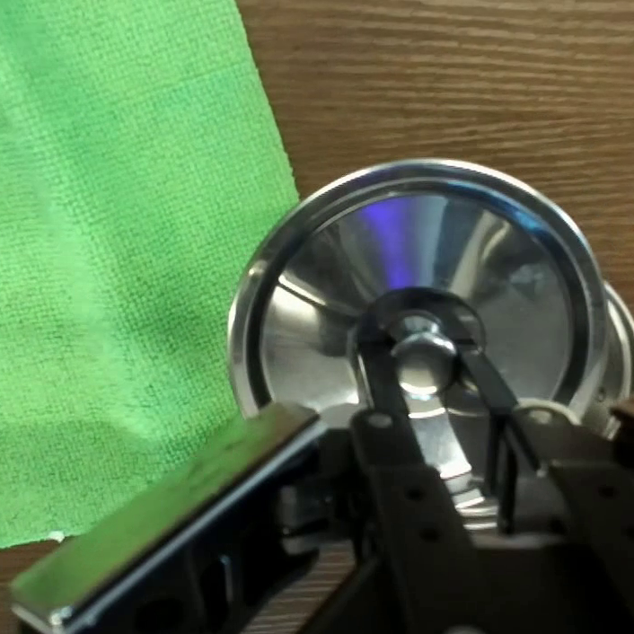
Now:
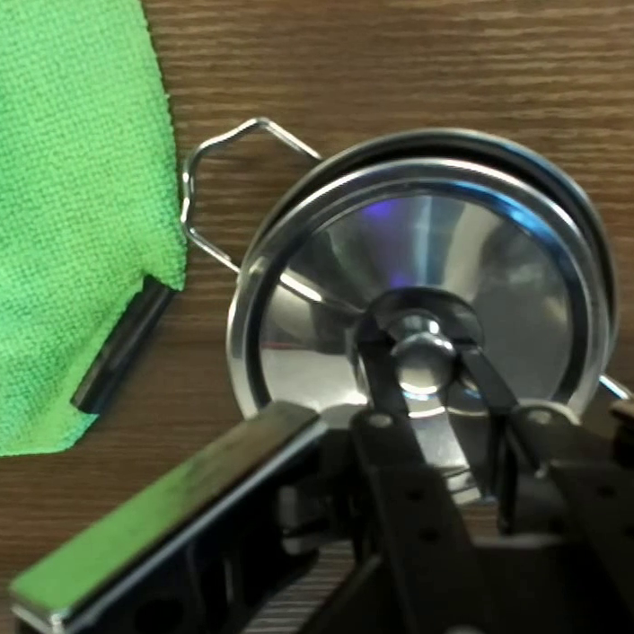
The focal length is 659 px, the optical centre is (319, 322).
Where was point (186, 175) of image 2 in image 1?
hidden
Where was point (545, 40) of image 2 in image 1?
[603, 168]
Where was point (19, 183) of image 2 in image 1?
[183, 298]
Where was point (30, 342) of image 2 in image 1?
[187, 426]
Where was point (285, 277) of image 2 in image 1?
moved
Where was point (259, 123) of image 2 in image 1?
hidden
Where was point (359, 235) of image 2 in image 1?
moved
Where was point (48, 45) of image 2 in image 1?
[211, 190]
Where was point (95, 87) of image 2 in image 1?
[247, 220]
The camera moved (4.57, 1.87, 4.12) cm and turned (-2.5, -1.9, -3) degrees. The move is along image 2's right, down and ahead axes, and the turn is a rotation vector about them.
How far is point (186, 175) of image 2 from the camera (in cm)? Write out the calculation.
Match in image 1: hidden, so can't triangulate
Depth by eye ≈ 19.0 cm
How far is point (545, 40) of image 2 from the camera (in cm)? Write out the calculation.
Match in image 1: (603, 168)
Lens distortion: small
Without the rotation = (603, 168) rotated by (2.5, 1.9, 3) degrees = (641, 151)
Disparity in y = 151 − 40 = 111 px
Pixels from centre = 151 − 322 = -171 px
Depth = (focal length × move down − pixels from centre × move ahead) / disparity = (659 × 1.87 − (-171) × 4.12) / 111 = (1232.33 − (-704.52)) / 111 = 1936.85 / 111 = 17.4 cm
